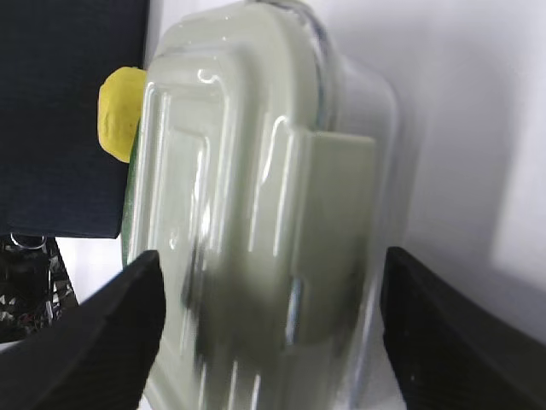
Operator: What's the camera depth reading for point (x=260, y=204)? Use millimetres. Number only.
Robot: 94
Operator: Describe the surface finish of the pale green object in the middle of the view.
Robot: It is smooth and glossy, with bright reflections along its raised ridges and rounded edges.
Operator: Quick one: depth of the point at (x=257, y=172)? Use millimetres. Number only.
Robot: 95
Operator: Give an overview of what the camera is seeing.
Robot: A shiny, pale grey-green object with rounded ridges fills the middle of the view, with two dark, blurry gripper fingers at the bottom. It rests on or against a pale surface, and a small yellow object and a dark, flat-sided shape are at the upper left.
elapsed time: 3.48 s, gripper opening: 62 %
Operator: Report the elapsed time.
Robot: 3.48 s
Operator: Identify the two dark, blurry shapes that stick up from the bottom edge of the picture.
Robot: They are the fingers of the gripper.
